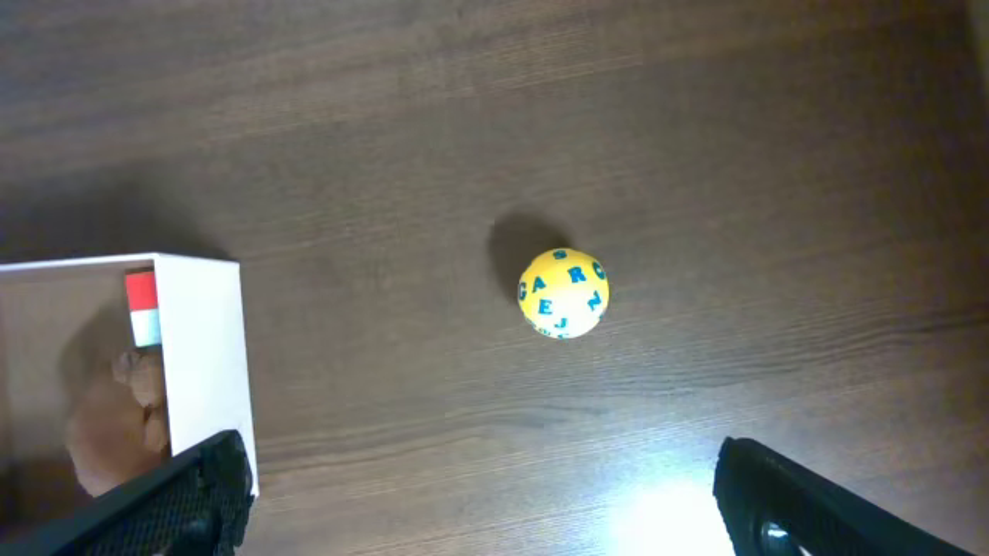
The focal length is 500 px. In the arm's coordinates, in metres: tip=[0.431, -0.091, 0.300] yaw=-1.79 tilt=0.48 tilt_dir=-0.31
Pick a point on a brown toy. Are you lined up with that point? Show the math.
Brown toy: pixel (118, 423)
Spot straight below the gripper: (472, 340)
Error right in the image: about -0.235 m
Error up in the image: about -0.052 m
Image right, in the arm's axes = (cos(yaw), sin(yaw)) = (cos(-1.79), sin(-1.79)) = (-0.217, -0.976)
Image up, in the arm's axes = (-sin(yaw), cos(yaw)) = (0.976, -0.217)
Move = error right * image right + error up * image up = -0.235 * (-0.217, -0.976) + (-0.052) * (0.976, -0.217) = (0.000, 0.241) m
Target = tip + move = (0.431, -0.091) + (0.000, 0.241) = (0.431, 0.150) m
Distance to move = sqrt(0.000^2 + 0.241^2) = 0.241 m
Lined up (within 0.02 m)? 0.241 >= 0.02, so no
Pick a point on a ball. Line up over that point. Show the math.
Ball: pixel (564, 278)
Spot straight below the gripper: (472, 340)
Error right in the image: about 0.062 m
Error up in the image: about 0.048 m
Image right, in the arm's axes = (cos(yaw), sin(yaw)) = (cos(-1.79), sin(-1.79)) = (-0.217, -0.976)
Image up, in the arm's axes = (-sin(yaw), cos(yaw)) = (0.976, -0.217)
Move = error right * image right + error up * image up = 0.062 * (-0.217, -0.976) + 0.048 * (0.976, -0.217) = (0.033, -0.071) m
Target = tip + move = (0.431, -0.091) + (0.033, -0.071) = (0.464, -0.162) m
Distance to move = sqrt(0.033^2 + (-0.071)^2) = 0.078 m
Lined up already (within 0.02 m)? 0.078 >= 0.02, so no
